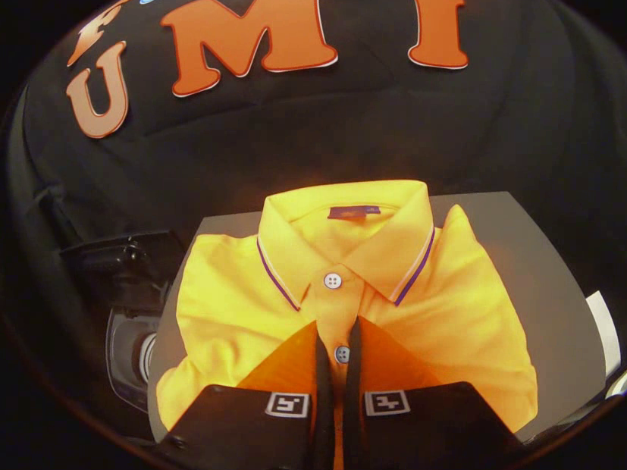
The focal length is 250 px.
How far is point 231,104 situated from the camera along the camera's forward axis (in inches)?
18.05

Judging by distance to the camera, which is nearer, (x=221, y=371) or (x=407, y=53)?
(x=221, y=371)

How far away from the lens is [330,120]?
19.45 inches

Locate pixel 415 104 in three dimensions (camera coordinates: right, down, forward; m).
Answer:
(0.219, -0.336, 0.451)

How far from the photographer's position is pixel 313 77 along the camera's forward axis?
416 millimetres

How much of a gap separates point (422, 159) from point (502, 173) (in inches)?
11.05

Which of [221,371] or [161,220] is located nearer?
[221,371]

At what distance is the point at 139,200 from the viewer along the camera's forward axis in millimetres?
666

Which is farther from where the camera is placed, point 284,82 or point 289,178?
point 289,178

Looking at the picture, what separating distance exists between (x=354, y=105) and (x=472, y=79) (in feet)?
1.00

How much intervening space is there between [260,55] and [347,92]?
0.21 metres

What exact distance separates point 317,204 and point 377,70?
0.42 metres

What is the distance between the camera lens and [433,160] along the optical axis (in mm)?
555

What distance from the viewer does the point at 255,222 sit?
0.26 meters

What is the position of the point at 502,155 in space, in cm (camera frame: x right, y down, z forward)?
(52.3, -25.8, 51.6)

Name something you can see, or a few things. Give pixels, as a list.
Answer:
- folded yellow polo shirt (455,312)
- dark washing machine (130,342)
- grey board (530,251)

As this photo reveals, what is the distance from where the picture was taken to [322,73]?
1.336 feet

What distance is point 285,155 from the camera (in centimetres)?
56.2
